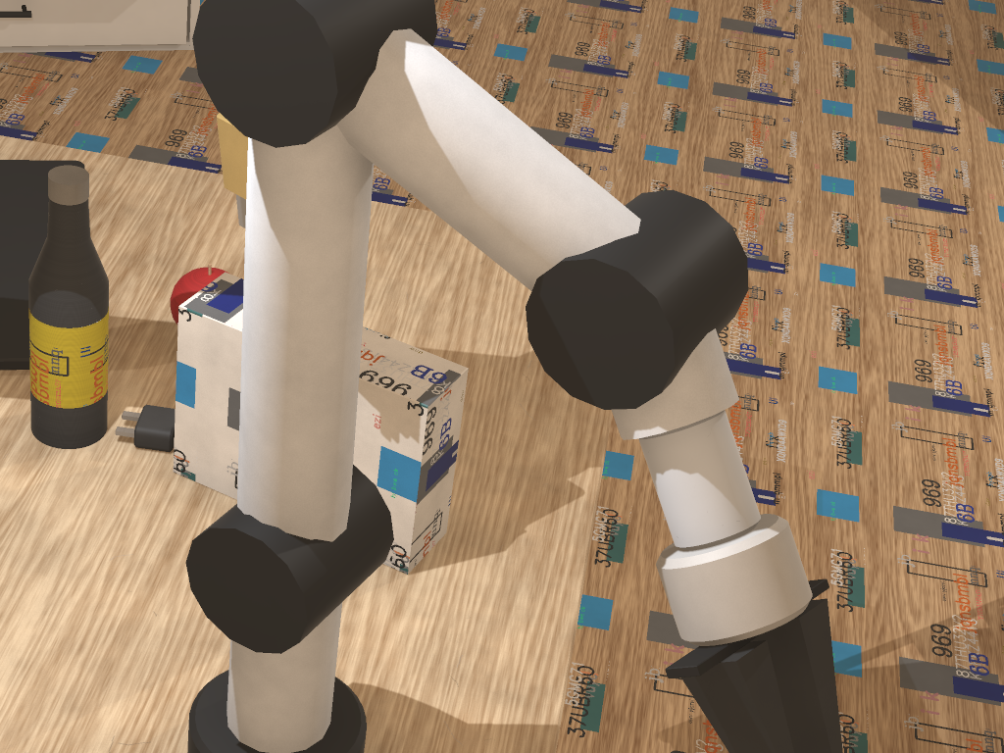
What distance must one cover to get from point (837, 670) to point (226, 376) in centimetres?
113.7

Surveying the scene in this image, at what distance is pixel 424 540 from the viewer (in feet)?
4.925

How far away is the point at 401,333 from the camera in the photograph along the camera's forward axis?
176.7 cm

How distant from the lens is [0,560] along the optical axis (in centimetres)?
145.4

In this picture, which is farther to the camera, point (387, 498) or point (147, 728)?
point (387, 498)

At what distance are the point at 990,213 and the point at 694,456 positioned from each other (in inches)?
97.04

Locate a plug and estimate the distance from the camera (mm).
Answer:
(151, 427), 1574 mm

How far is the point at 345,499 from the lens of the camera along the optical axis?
119.1 centimetres

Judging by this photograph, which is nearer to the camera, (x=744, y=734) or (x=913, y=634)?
(x=744, y=734)

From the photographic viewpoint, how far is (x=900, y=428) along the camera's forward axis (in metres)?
2.822

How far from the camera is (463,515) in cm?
156.4

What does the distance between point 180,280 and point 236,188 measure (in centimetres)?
40.3

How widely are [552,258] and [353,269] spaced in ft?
0.393

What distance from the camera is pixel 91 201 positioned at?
6.205ft

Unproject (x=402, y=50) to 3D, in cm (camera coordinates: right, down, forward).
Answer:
(-5.1, -16.8, 101.9)

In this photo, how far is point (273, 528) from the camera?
46.27 inches

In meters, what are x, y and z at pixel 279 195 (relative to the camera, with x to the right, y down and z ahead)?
(-0.118, -0.096, 1.056)

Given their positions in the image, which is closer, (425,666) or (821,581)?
(821,581)
